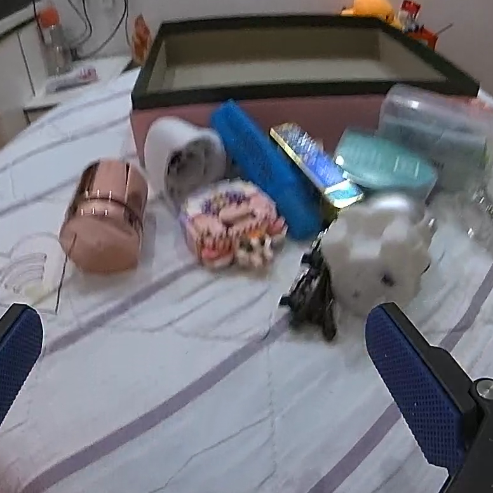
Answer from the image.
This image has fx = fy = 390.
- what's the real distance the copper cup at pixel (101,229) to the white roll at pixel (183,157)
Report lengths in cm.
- 7.2cm
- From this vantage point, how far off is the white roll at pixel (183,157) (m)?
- 0.241m
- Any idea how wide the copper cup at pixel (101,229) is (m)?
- 0.041m
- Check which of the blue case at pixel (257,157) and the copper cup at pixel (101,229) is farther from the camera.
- The blue case
